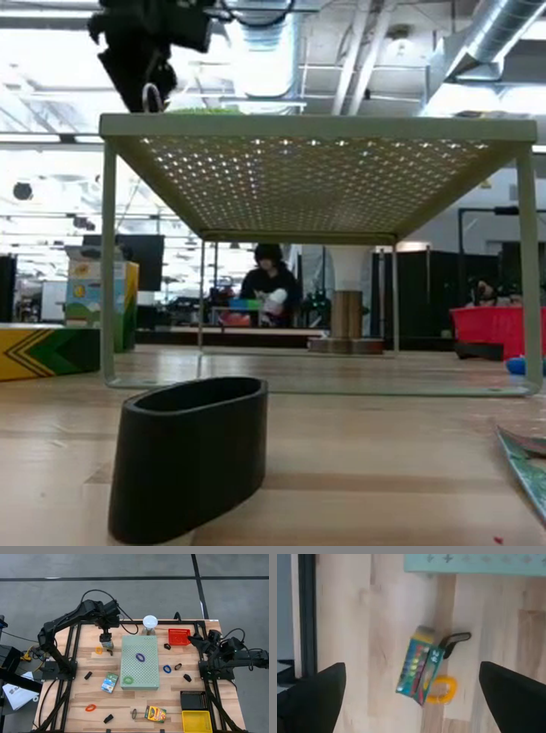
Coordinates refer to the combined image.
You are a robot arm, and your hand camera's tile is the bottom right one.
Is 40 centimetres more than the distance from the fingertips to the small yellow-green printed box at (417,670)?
yep
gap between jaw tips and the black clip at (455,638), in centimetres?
23.9 centimetres
